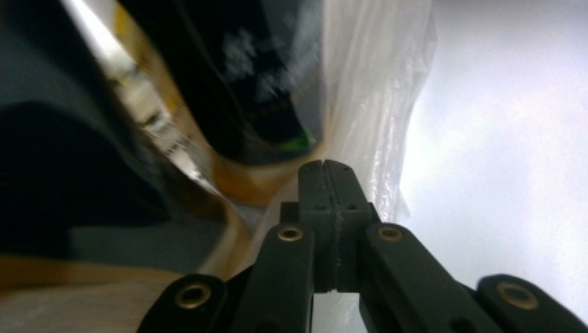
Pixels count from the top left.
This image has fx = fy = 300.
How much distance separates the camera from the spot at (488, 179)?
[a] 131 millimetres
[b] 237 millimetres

a

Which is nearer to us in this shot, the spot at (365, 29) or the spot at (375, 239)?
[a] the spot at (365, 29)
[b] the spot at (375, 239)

b

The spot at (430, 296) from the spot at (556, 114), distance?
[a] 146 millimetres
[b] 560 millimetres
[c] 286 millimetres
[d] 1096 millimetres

a

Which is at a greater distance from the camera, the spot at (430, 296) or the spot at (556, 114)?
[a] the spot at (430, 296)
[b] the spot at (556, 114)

b

